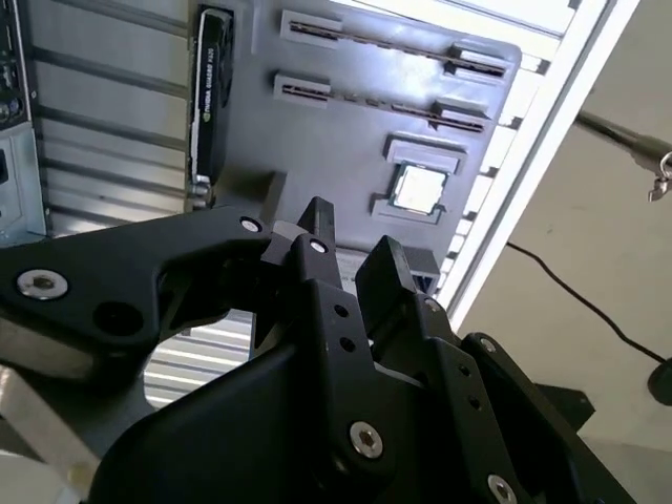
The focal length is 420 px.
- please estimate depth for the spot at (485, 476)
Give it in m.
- The camera is 0.066 m from the spot at (485, 476).
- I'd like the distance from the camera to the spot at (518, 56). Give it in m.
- I'd say 0.273 m.
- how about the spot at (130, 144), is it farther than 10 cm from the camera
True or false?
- True
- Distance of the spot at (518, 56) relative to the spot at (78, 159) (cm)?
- Estimated: 32.6 cm.
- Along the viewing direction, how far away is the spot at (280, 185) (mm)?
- Somewhere near 296 mm.
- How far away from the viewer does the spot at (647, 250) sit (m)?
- The camera is 1.300 m from the spot at (647, 250).
